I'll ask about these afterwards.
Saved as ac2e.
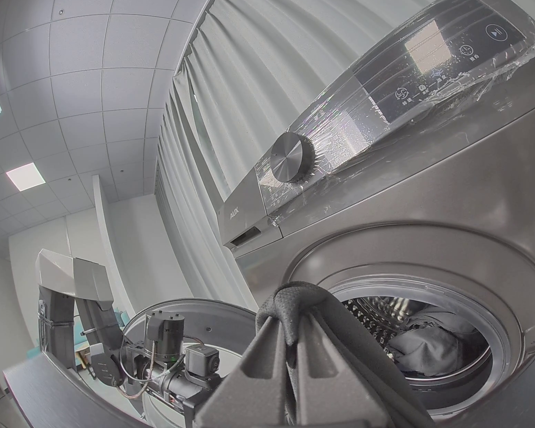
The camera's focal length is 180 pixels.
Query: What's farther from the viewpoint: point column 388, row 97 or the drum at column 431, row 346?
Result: the drum at column 431, row 346
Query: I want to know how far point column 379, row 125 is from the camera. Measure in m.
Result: around 0.121 metres
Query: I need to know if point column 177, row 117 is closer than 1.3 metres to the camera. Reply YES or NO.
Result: NO
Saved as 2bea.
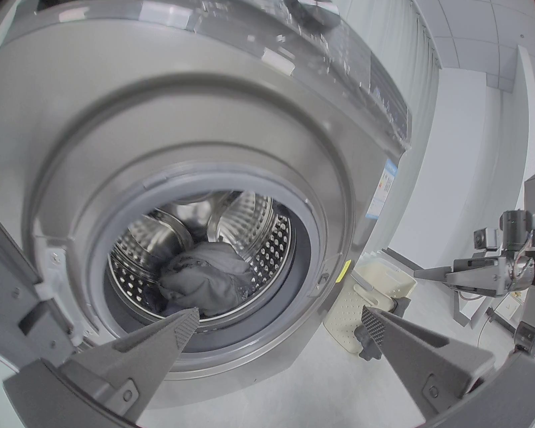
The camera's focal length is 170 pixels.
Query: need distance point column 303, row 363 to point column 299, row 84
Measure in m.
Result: around 0.801 metres
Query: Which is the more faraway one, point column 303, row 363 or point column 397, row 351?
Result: point column 303, row 363
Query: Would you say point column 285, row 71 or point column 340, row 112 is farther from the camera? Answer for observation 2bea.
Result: point column 340, row 112
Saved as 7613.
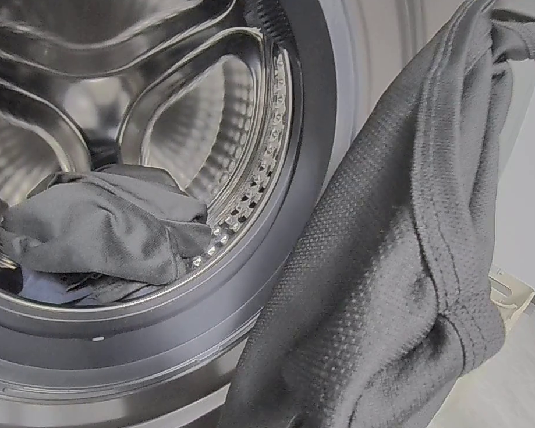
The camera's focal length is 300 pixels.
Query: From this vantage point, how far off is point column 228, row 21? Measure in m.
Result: around 0.412 metres
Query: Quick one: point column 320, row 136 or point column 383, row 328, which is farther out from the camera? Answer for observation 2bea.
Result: point column 320, row 136
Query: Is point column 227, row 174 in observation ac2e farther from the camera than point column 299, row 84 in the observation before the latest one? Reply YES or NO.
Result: YES
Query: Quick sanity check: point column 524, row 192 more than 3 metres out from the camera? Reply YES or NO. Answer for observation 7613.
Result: NO
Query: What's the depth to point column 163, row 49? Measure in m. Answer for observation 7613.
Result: around 0.374 metres
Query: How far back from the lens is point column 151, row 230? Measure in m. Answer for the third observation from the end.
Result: around 3.616 metres
